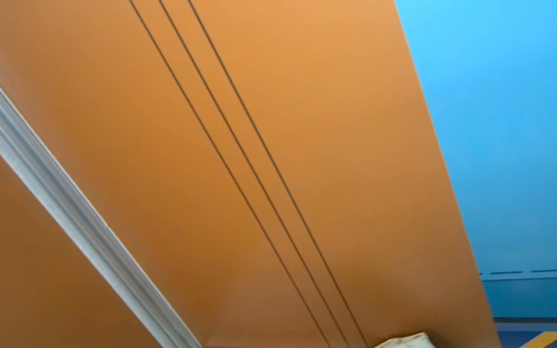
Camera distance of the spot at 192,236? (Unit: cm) It's about 66.3 centimetres away.
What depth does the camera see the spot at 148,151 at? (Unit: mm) It's 584 millimetres away.
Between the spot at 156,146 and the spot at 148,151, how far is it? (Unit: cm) They're about 2.0 centimetres apart.
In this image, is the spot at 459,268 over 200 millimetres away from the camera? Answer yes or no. yes
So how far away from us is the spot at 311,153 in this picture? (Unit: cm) 47.0 centimetres, roughly.
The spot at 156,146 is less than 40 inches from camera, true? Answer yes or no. yes
